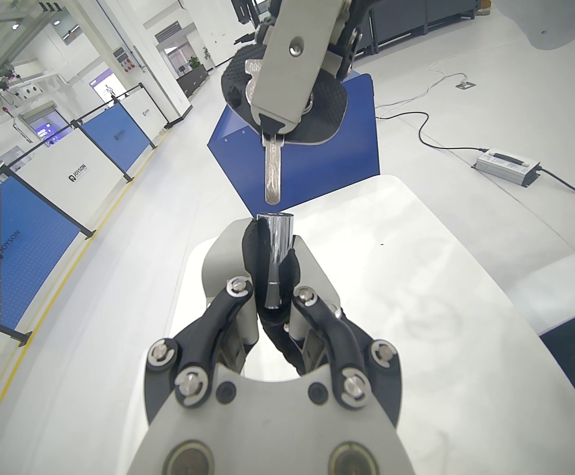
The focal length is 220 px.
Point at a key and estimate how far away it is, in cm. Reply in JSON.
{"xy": [272, 176], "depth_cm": 10.7}
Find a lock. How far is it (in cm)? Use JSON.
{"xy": [272, 281], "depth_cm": 10.8}
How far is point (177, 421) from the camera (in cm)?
5.3
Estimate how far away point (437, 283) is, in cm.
32.8
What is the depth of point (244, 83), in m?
0.097
